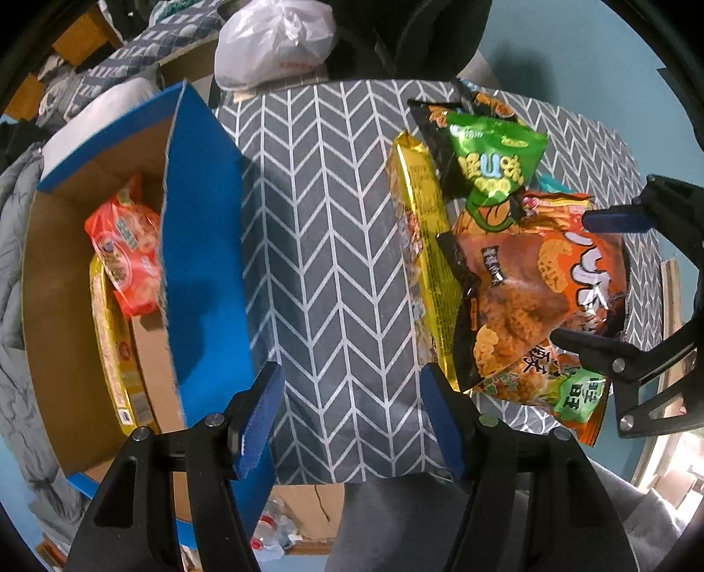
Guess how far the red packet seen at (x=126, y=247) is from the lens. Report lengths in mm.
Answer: 178 mm.
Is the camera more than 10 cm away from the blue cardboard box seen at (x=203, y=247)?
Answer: Yes.
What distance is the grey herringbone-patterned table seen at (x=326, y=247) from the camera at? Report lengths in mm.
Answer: Estimated at 212 mm.
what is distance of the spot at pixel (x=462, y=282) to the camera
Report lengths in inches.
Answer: Depth: 6.3 in.
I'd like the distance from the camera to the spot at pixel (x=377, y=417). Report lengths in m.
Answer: That's 0.208 m.
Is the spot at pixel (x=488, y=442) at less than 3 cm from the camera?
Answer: No.
